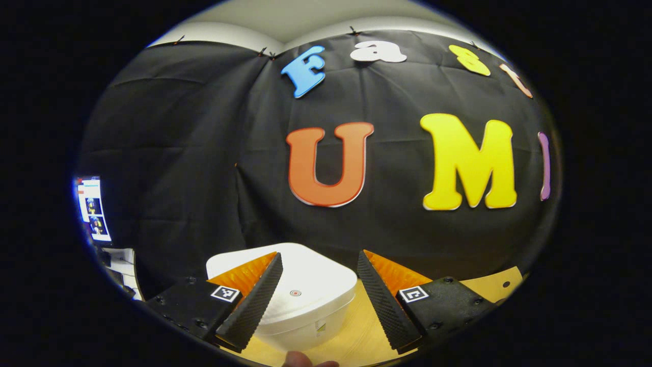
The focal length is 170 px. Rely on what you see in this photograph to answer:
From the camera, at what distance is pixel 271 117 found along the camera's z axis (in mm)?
586

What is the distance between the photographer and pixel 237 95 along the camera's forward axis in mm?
583

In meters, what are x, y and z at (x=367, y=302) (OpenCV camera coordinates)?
(0.133, 0.406, 0.375)

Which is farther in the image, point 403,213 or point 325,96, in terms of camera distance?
point 325,96

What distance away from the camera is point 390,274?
3.76 inches

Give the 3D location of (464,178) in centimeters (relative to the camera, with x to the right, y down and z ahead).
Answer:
(35.9, -2.7, 30.2)

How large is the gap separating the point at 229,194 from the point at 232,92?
1.844 feet

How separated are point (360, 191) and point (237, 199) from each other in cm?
52.0

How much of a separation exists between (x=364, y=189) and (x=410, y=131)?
22.8cm

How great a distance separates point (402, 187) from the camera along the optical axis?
392 mm

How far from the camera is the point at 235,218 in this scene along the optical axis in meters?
0.630

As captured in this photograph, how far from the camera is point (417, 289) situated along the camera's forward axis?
6.3 cm

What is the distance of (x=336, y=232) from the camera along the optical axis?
0.471 metres

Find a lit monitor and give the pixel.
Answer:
(91, 208)

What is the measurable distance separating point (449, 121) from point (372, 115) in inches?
9.30

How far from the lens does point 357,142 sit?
1.485 feet

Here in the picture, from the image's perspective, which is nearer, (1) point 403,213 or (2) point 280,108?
(1) point 403,213

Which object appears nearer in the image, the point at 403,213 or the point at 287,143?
the point at 403,213
